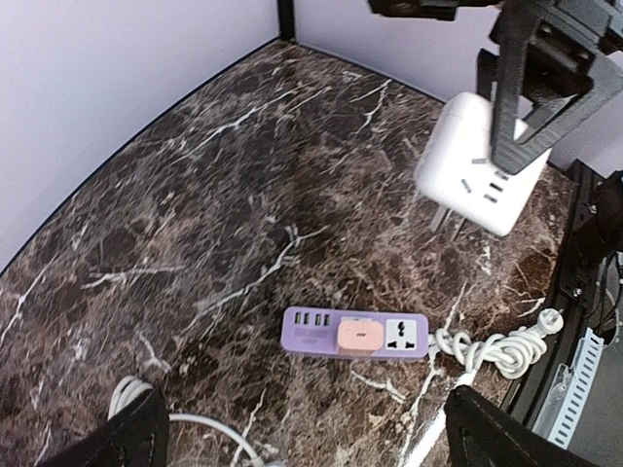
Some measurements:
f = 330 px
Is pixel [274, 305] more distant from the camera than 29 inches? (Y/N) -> N
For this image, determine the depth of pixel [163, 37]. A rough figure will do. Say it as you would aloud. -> twenty inches
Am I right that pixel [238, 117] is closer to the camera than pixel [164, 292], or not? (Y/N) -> N
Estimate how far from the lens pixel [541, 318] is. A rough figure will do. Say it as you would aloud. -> thirteen inches
